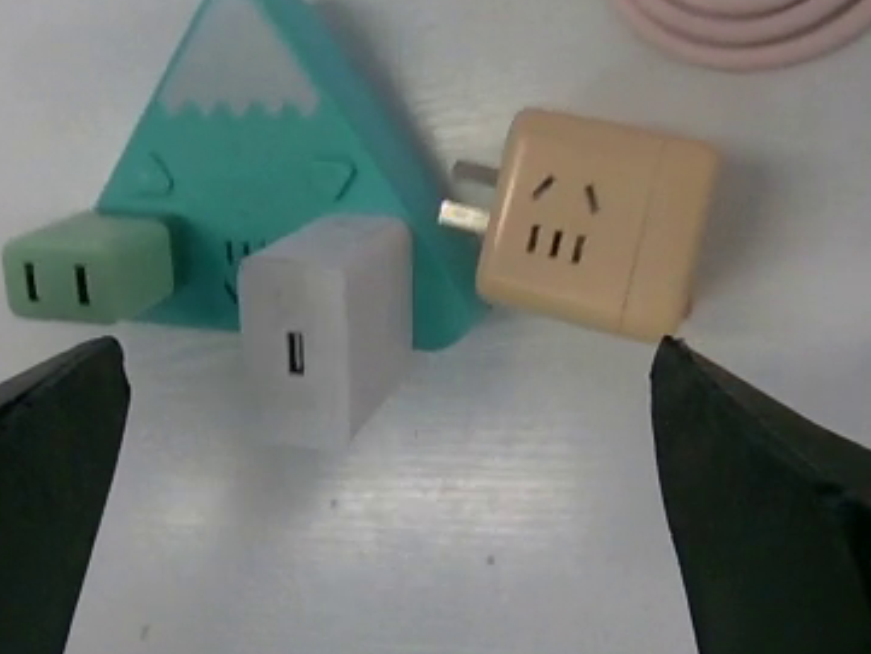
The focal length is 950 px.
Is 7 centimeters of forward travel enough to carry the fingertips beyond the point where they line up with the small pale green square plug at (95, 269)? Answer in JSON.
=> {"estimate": false}
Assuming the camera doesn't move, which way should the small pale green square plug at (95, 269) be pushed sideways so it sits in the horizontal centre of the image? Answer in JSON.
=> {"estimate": "right"}
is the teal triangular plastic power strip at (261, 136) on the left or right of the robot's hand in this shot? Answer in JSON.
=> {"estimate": "left"}
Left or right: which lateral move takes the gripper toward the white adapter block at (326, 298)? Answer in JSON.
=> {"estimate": "left"}
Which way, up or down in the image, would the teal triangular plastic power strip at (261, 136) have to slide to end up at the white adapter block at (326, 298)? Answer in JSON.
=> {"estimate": "down"}
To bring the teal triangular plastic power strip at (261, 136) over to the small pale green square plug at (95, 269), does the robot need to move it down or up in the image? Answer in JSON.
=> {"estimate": "down"}
